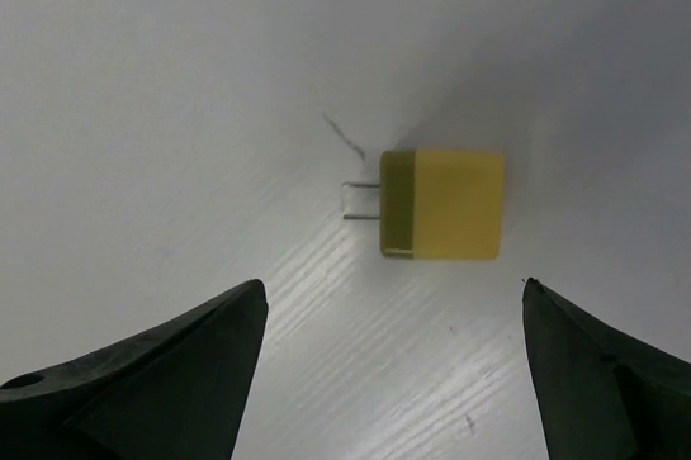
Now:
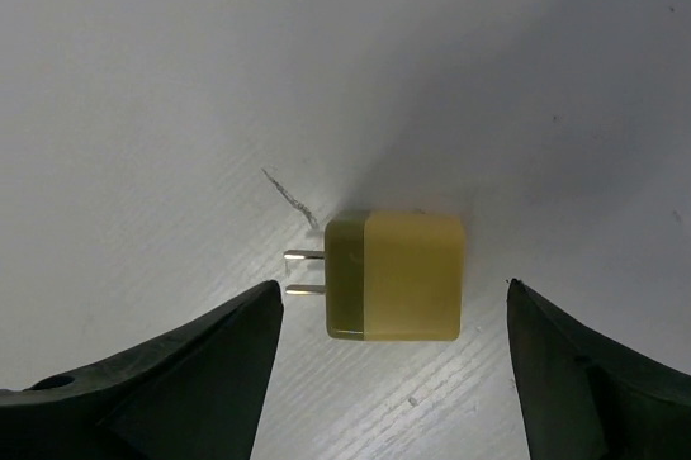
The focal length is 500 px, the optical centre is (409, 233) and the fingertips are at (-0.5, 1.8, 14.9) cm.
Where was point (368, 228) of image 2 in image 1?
[418, 162]
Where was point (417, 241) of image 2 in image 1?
[462, 169]
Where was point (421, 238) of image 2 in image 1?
[465, 167]
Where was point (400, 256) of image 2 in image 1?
[446, 183]
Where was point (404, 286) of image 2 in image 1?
[450, 210]
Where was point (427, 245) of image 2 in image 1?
[471, 172]
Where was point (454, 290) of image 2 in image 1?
[495, 216]
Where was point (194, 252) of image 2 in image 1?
[261, 189]
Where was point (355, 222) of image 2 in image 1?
[407, 156]
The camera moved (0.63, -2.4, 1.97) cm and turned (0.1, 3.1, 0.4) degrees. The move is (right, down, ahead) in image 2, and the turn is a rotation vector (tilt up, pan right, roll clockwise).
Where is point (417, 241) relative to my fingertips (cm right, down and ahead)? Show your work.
Match in image 1: (462, 169)
Lens distortion: small
Without the rotation = (462, 169) rotated by (-0.1, -3.1, -0.4) degrees = (434, 170)
Disparity in y = 170 - 241 = -71 px
Pixels from centre = 170 - 233 = -63 px
Depth = (focal length × move down - pixels from centre × move ahead) / disparity = (500 × (-2.4) - (-63) × 1.97) / (-71) = (-1200 - (-124.11)) / (-71) = -1075.89 / (-71) = 15.2 cm
Right of the camera = (x - centre x) × depth / focal length = (417 - 409) × 15.2 / 500 = 0.2 cm
Down from the camera = (y - centre y) × depth / focal length = (241 - 233) × 15.2 / 500 = 0.2 cm
Offset = (right, down, depth) - fingertips = (0.2, 0.2, 15.2) - (-0.5, 1.8, 14.9) = (0.7, -1.6, 0.3) cm
Would the fingertips close on that exact spot? maybe
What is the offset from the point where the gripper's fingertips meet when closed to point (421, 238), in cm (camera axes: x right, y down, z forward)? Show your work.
Match in image 1: (465, 167)
Lens distortion: small
Without the rotation = (465, 167) rotated by (-0.1, -3.1, -0.4) degrees = (437, 168)
Disparity in y = 168 - 238 = -70 px
Pixels from centre = 168 - 233 = -65 px
Depth = (focal length × move down - pixels from centre × move ahead) / disparity = (500 × (-2.4) - (-65) × 1.97) / (-70) = (-1200 - (-128.05)) / (-70) = -1071.95 / (-70) = 15.3 cm
Right of the camera = (x - centre x) × depth / focal length = (421 - 409) × 15.3 / 500 = 0.4 cm
Down from the camera = (y - centre y) × depth / focal length = (238 - 233) × 15.3 / 500 = 0.2 cm
Offset = (right, down, depth) - fingertips = (0.4, 0.2, 15.3) - (-0.5, 1.8, 14.9) = (0.9, -1.6, 0.4) cm
Would the fingertips close on that exact spot? no
